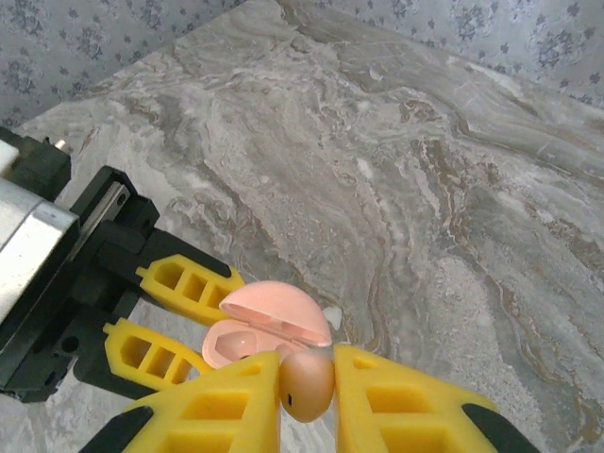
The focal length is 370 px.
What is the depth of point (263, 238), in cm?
37.7
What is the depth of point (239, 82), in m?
0.538
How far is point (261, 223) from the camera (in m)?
0.388
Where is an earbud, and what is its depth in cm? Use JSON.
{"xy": [307, 373], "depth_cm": 8.5}
